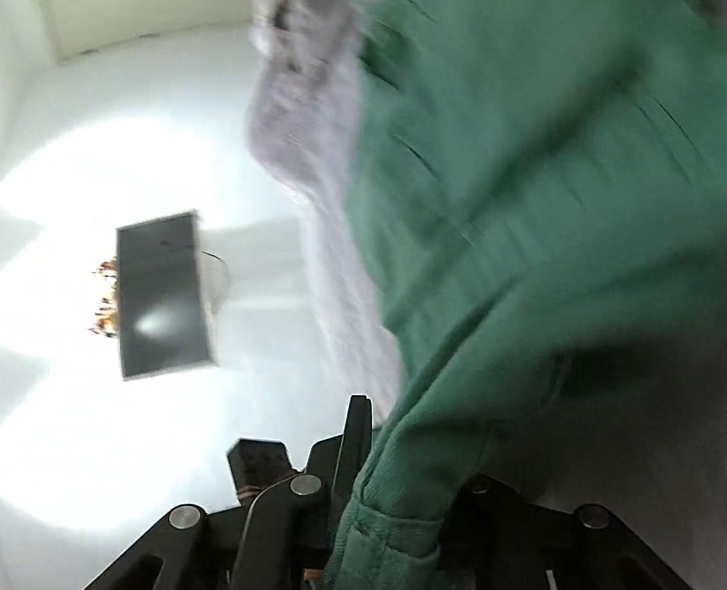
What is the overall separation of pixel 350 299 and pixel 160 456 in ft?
3.880

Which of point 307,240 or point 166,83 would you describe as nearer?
point 307,240

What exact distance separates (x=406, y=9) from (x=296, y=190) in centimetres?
58.5

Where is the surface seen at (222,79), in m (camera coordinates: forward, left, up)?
(1.898, 0.798, 1.193)

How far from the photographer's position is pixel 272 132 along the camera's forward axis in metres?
0.819

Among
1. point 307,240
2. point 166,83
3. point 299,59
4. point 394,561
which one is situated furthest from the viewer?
point 166,83

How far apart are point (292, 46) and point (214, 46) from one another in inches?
71.66

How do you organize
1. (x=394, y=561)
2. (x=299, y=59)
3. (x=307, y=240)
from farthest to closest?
1. (x=307, y=240)
2. (x=299, y=59)
3. (x=394, y=561)

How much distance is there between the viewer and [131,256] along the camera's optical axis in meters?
1.506

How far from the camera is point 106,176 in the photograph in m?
1.599

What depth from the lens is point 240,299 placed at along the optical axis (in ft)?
5.265

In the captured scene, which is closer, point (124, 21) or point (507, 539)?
point (507, 539)

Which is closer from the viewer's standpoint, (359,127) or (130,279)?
(359,127)

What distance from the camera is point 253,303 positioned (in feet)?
5.293

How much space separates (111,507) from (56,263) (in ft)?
3.552

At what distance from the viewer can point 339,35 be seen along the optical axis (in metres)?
0.558

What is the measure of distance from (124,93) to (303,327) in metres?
1.688

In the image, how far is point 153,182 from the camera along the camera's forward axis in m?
1.651

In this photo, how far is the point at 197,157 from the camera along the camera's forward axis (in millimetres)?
1740

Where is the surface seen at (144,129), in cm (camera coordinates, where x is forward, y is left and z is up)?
(171.4, 114.3, 85.5)

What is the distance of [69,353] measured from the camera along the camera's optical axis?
4.446 feet

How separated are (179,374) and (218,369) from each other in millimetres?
167

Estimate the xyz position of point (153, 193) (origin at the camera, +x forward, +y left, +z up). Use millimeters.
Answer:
(1635, 981, 471)
